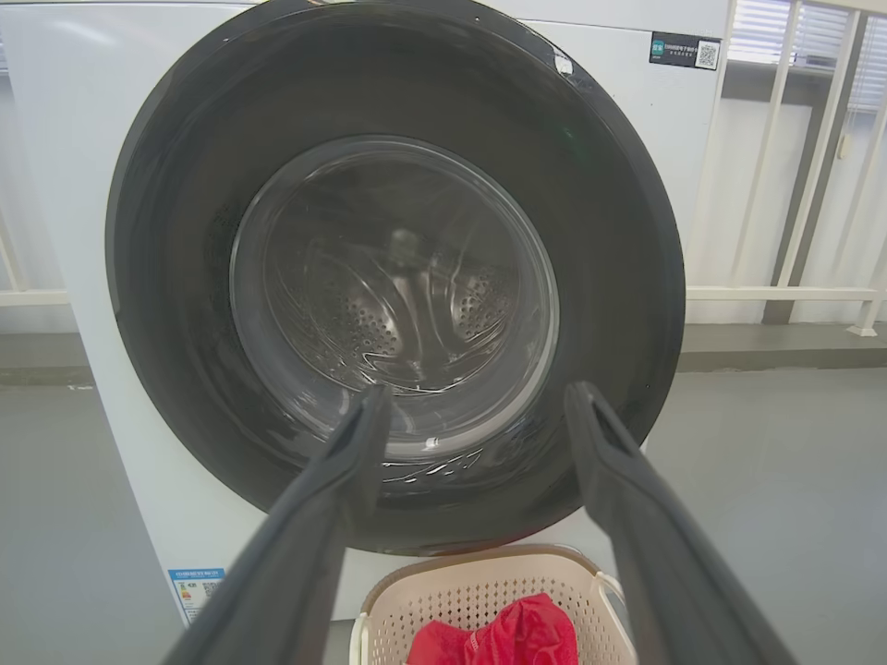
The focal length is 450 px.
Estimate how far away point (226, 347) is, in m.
0.416
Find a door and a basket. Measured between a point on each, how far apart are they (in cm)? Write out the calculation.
Door: at (162, 278), depth: about 36.6 cm
Basket: at (478, 578), depth: about 53.8 cm
Offset across the image: about 43.2 cm
Depth offset = 53.8 - 36.6 = 17.2 cm
Distance = sqrt(offset across the image^2 + depth offset^2) = sqrt(43.2^2 + 17.2^2) = 46.5 cm
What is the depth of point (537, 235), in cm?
37.6
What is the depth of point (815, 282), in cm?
150.4
